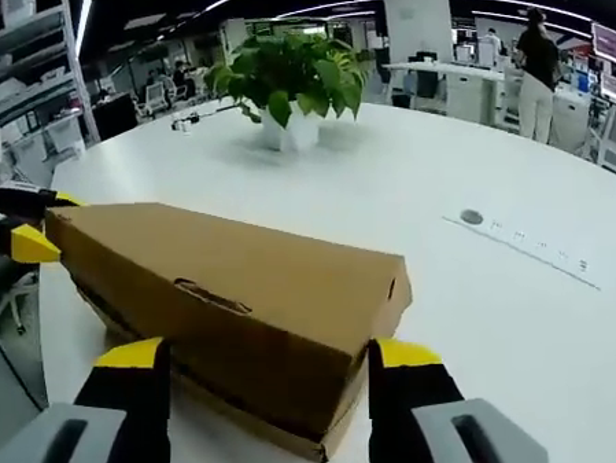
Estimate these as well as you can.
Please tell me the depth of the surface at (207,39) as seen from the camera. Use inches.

roughly 197.4 in

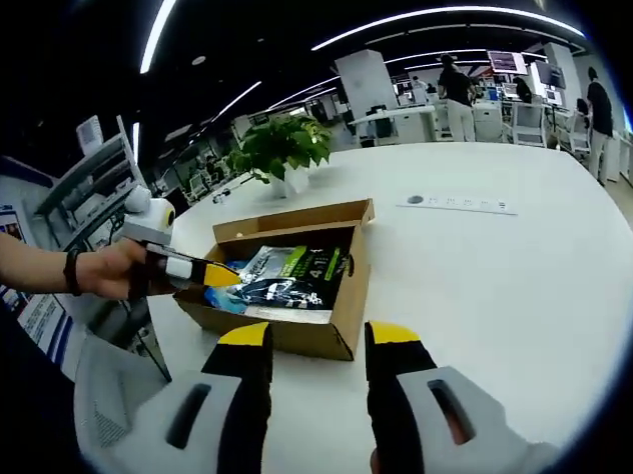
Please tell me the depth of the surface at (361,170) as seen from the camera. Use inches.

roughly 29.4 in

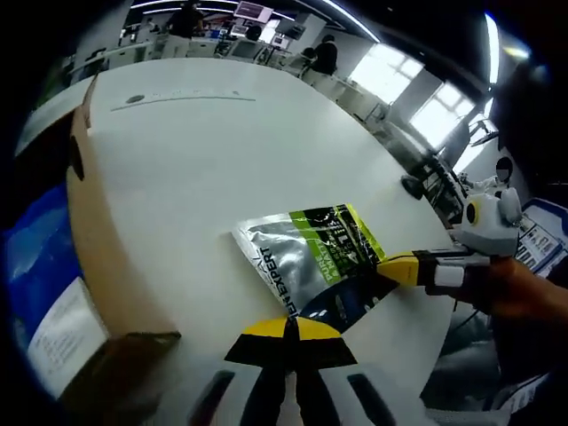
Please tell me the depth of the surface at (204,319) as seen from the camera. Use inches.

roughly 4.1 in

